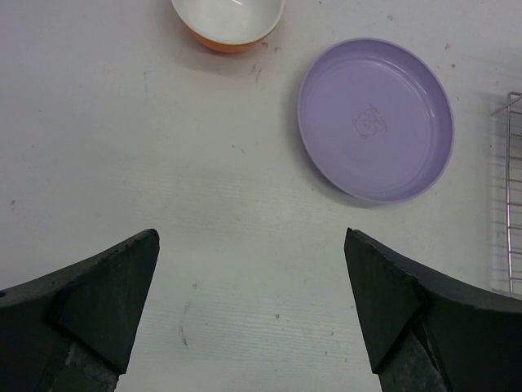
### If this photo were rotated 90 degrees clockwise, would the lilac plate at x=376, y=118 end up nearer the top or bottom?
bottom

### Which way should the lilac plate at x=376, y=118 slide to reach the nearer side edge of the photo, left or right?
right

